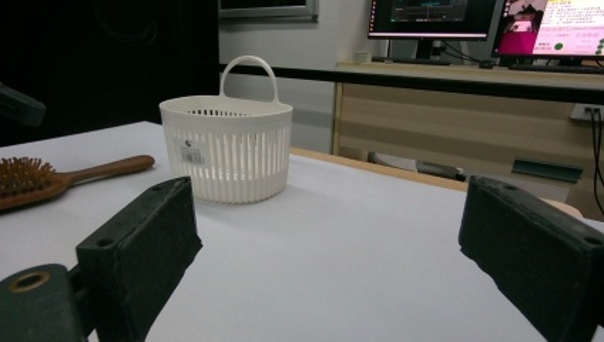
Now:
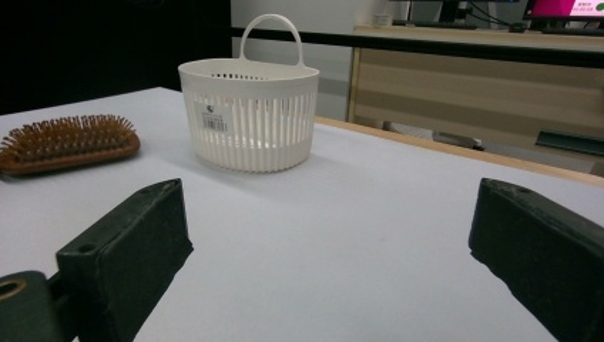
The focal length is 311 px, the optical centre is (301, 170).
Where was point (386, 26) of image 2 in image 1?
[366, 62]
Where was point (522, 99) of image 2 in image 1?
[496, 129]
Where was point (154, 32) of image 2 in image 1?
[144, 68]
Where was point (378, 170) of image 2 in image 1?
[351, 199]
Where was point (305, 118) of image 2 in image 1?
[280, 151]
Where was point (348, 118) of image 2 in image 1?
[332, 150]
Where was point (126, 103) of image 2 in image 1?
[110, 137]
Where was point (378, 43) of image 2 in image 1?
[358, 78]
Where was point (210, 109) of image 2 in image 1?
[188, 143]
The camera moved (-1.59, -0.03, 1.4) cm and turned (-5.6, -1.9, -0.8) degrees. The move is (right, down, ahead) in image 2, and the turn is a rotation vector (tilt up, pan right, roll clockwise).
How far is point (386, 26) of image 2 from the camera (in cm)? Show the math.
Match in image 1: (366, 62)
Lens distortion: small
Corrected for the turn = (366, 62) rotated by (5.6, 1.9, 0.8) degrees = (382, 27)
Shift in x = 382 - 386 = -4 px, too small to triangulate
Depth ≈ 132.3 cm
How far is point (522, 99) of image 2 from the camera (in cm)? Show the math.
Match in image 1: (496, 129)
Lens distortion: small
Corrected for the turn = (496, 129) rotated by (5.6, 1.9, 0.8) degrees = (515, 99)
Shift in x = 515 - 522 = -7 px, too small to triangulate
Depth ≈ 118.4 cm
